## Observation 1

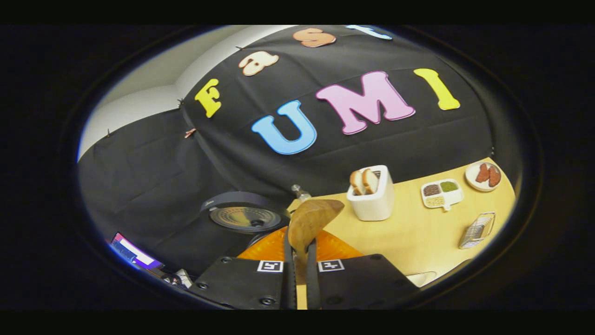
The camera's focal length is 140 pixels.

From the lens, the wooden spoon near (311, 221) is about 106mm away.
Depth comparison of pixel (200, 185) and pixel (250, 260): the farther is pixel (200, 185).
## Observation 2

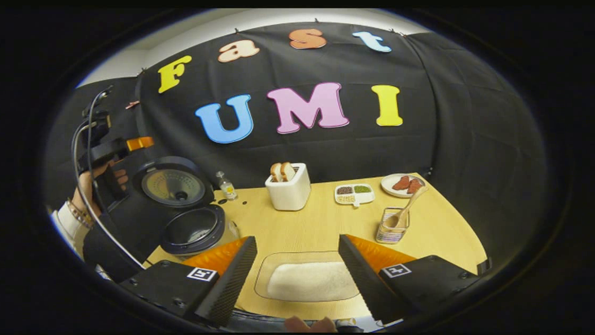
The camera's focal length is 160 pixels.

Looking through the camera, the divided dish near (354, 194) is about 624mm away.
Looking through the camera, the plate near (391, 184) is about 620mm away.
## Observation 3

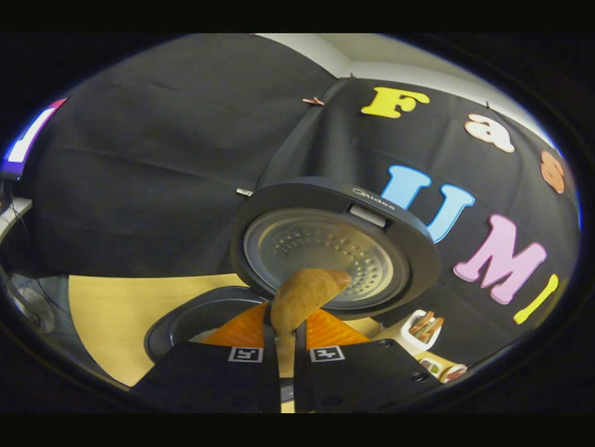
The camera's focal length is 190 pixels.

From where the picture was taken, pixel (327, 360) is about 58mm away.
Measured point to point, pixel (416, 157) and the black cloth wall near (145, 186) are 1114mm apart.
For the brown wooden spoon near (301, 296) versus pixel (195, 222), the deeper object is pixel (195, 222).
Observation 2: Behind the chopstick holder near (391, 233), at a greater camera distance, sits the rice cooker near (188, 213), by 99mm.
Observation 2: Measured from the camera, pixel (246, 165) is 859mm away.
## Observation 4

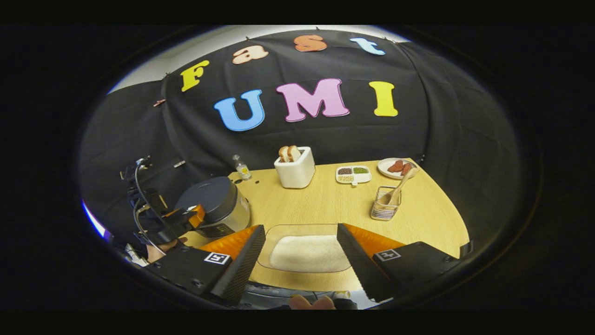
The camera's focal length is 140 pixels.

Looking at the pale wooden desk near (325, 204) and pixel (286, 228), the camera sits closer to pixel (286, 228).
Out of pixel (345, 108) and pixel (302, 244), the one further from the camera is pixel (345, 108).
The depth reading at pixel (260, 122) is 735mm.
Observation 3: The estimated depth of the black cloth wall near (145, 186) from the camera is 624mm.
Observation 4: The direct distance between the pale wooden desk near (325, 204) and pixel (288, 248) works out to 223mm.
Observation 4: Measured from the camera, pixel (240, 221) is 383mm away.
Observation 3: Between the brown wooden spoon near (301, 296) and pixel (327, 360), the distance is 48mm.
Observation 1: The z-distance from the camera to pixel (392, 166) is 533mm.
